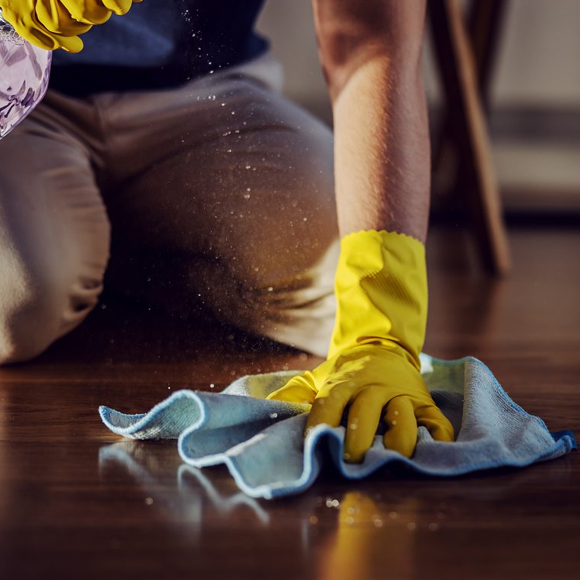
the yellow rubber glove at pixel 375,348 or point 275,486 farther away = The yellow rubber glove at pixel 375,348.
point 271,480 distance to camera = 45.2 inches.
true distance the yellow rubber glove at pixel 375,348 to the blue microfiber cloth at pixel 299,460 = 6.5 inches.
